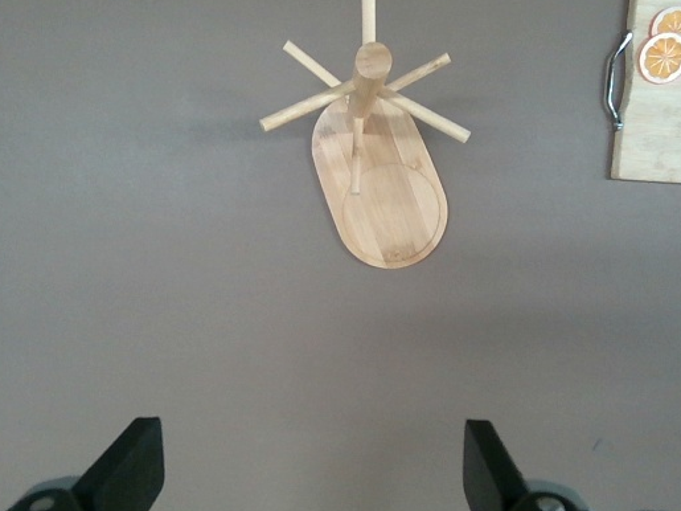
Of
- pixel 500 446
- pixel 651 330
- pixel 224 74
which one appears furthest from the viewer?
pixel 651 330

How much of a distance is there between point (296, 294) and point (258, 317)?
57mm

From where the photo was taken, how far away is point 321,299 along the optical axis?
2.131 ft

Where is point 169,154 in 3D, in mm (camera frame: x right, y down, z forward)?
(-208, -123, 625)

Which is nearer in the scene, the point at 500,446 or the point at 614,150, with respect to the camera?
the point at 500,446

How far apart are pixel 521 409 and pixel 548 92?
40.7 centimetres

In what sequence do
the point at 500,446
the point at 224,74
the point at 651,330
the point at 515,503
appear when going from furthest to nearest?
the point at 651,330
the point at 224,74
the point at 500,446
the point at 515,503

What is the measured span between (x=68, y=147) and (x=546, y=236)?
1.975 feet

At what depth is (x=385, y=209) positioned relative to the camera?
62.7cm

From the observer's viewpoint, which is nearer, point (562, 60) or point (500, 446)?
point (500, 446)

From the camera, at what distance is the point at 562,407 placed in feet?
2.204

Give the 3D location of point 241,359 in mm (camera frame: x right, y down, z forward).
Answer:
(-127, 133, 657)

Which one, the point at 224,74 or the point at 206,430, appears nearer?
the point at 224,74

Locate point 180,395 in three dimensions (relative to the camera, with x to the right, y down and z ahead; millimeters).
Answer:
(-206, 180, 661)

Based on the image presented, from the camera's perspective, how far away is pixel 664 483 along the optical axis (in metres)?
0.687

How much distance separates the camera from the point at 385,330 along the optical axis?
656mm

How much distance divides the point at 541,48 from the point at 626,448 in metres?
0.533

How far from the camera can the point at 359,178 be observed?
1.906 feet

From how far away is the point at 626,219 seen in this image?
2.115 ft

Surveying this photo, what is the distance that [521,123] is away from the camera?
629 millimetres

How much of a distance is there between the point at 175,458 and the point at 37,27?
1.833 ft

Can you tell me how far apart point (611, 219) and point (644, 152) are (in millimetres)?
88

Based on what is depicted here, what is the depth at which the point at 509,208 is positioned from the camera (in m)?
0.641
